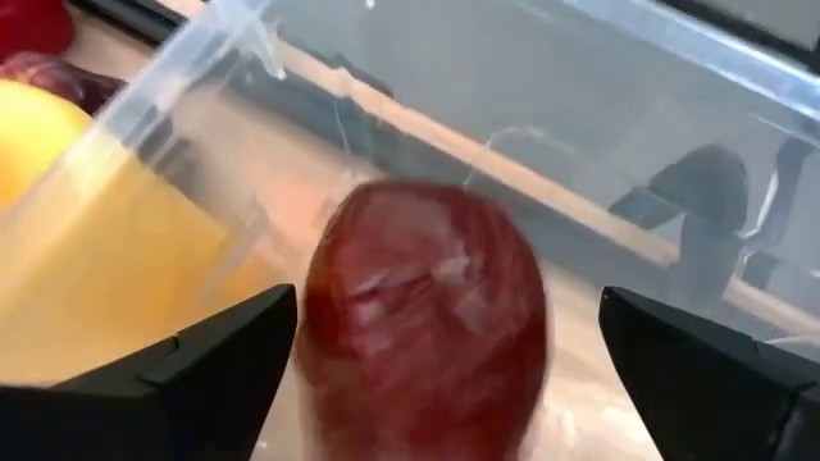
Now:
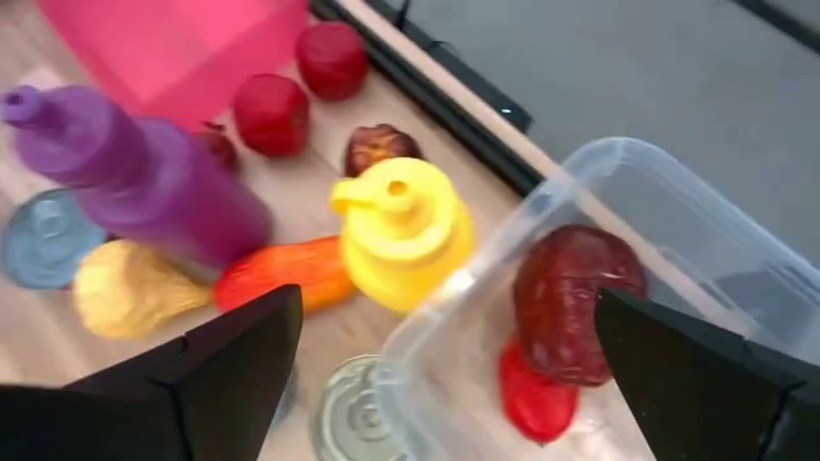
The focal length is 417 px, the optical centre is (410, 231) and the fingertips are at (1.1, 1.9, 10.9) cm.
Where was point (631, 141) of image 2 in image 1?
out of view
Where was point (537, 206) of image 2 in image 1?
[189, 49]
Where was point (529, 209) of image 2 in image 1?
[176, 56]
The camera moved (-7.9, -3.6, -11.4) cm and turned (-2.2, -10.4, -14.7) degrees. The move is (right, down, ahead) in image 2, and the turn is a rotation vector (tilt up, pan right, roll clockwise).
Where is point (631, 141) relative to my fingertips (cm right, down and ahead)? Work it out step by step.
Same point in image 1: out of view, so can't triangulate
Estimated depth ≈ 20.9 cm
Right of the camera ≈ 11.2 cm
Down from the camera ≈ -4.6 cm
Offset = (right, down, depth) − fingertips = (11.2, -4.6, 20.9) − (1.1, 1.9, 10.9) = (10.1, -6.5, 10.0) cm
Between the fingers? no
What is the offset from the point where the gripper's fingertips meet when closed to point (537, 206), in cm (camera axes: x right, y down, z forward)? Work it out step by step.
Same point in image 1: (189, 49)
Lens distortion: small
With the camera's turn undone = (189, 49) rotated by (2.2, 10.4, 14.7) degrees = (326, 3)
Parallax in x = 326 − 537 = -211 px
Pixels from centre = 326 − 410 = -84 px
Depth = (focal length × move right − pixels from centre × move ahead) / parallax = (417 × (-7.9) − (-84) × (-11.4)) / (-211) = (-3294.3 − 957.6) / (-211) = -4251.9 / (-211) = 20.2 cm
Right of the camera = (x − centre x) × depth / focal length = (537 − 410) × 20.2 / 417 = 6.2 cm
Down from the camera = (y − centre y) × depth / focal length = (206 − 231) × 20.2 / 417 = -1.2 cm
Offset = (right, down, depth) − fingertips = (6.2, -1.2, 20.2) − (1.1, 1.9, 10.9) = (5.1, -3.1, 9.3) cm
Between the fingers? no
